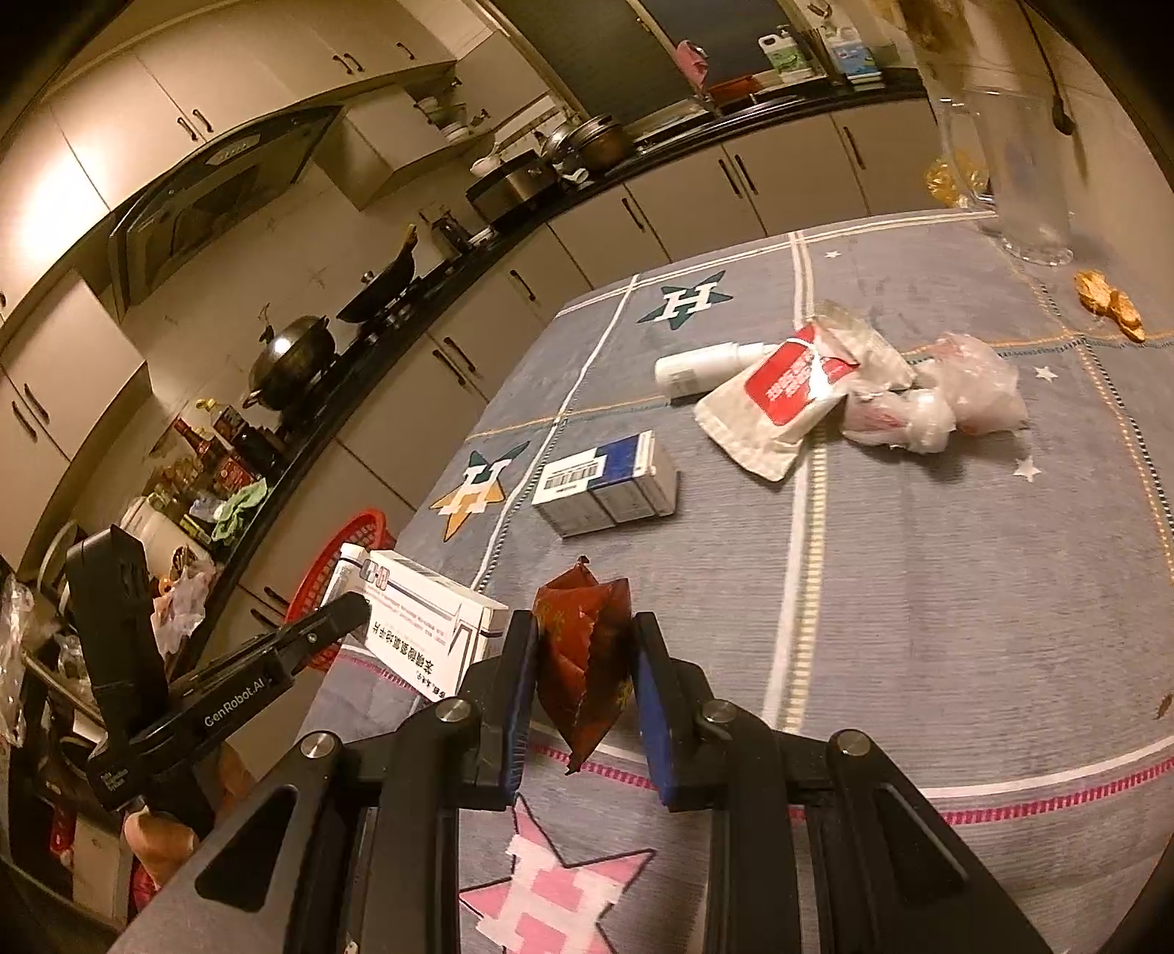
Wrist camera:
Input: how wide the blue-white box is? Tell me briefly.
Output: The breadth of the blue-white box is about 4.5cm.
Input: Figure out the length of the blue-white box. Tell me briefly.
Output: The longest measurement of the blue-white box is around 8.3cm.
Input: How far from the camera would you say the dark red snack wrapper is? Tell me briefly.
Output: The distance between the lens and the dark red snack wrapper is 10.9cm.
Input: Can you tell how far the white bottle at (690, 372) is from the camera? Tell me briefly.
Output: Measured from the camera, the white bottle at (690, 372) is 28.3cm away.
